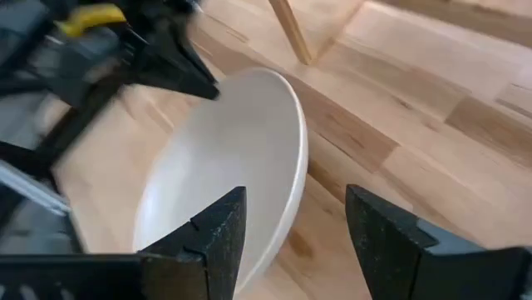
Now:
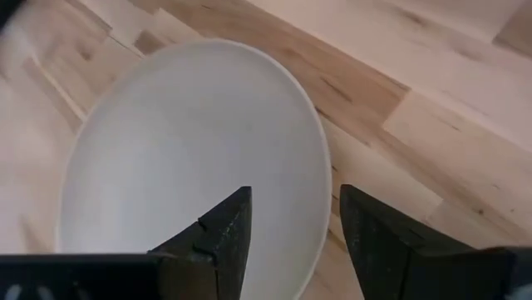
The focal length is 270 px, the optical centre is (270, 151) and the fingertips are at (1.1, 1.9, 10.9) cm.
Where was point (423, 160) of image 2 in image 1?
[404, 185]
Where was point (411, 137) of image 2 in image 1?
[398, 172]
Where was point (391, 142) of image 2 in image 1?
[386, 174]
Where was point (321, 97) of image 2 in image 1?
[346, 145]
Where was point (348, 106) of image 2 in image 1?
[362, 151]
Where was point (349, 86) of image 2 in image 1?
[363, 139]
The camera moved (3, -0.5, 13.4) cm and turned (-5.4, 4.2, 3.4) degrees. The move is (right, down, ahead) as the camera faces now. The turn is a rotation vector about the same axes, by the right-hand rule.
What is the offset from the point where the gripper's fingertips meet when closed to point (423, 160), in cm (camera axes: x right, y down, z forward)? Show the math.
In image 1: (404, 185)
Lens distortion: small
Corrected for the turn = (404, 185) rotated by (5.4, -4.2, -3.4) degrees = (380, 152)
Parallax in x = 380 - 423 = -43 px
Pixels from centre = 380 - 270 = 110 px
Depth = (focal length * move right - pixels from centre * move ahead) / parallax = (270 * 3 - 110 * 13.4) / (-43) = (810 - 1474) / (-43) = -664 / (-43) = 15.4 cm
Right of the camera = (x - centre x) * depth / focal length = (423 - 270) * 15.4 / 270 = 8.7 cm
Down from the camera = (y - centre y) * depth / focal length = (160 - 151) * 15.4 / 270 = 0.5 cm
Offset = (right, down, depth) - fingertips = (8.7, 0.5, 15.4) - (1.1, 1.9, 10.9) = (7.6, -1.4, 4.5) cm
Between the fingers? no
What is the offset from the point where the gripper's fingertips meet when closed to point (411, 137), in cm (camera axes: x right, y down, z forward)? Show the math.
In image 1: (398, 172)
Lens distortion: small
Corrected for the turn = (398, 172) rotated by (5.4, -4.2, -3.4) degrees = (375, 139)
Parallax in x = 375 - 411 = -36 px
Pixels from centre = 375 - 270 = 105 px
Depth = (focal length * move right - pixels from centre * move ahead) / parallax = (270 * 3 - 105 * 13.4) / (-36) = (810 - 1407) / (-36) = -597 / (-36) = 16.6 cm
Right of the camera = (x - centre x) * depth / focal length = (411 - 270) * 16.6 / 270 = 8.7 cm
Down from the camera = (y - centre y) * depth / focal length = (137 - 151) * 16.6 / 270 = -0.9 cm
Offset = (right, down, depth) - fingertips = (8.7, -0.9, 16.6) - (1.1, 1.9, 10.9) = (7.6, -2.8, 5.7) cm
Between the fingers? no
